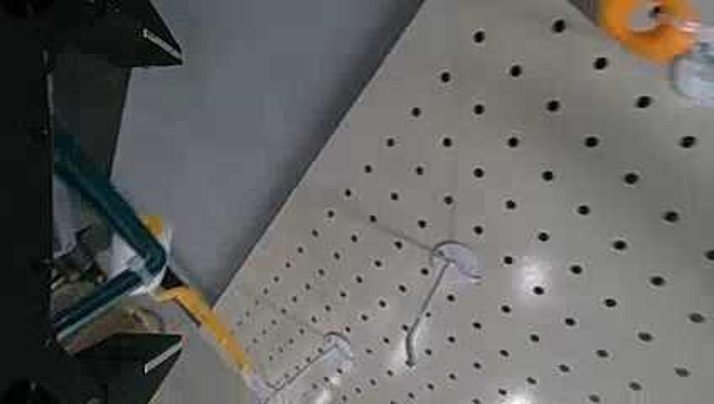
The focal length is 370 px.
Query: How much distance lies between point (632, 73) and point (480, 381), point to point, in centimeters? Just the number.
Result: 25
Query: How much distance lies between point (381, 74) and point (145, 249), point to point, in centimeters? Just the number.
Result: 18
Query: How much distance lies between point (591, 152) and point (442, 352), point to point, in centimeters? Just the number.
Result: 20
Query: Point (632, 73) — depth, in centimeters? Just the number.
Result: 18
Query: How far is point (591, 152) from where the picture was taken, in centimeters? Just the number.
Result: 20
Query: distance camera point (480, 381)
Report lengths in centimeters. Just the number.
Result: 30
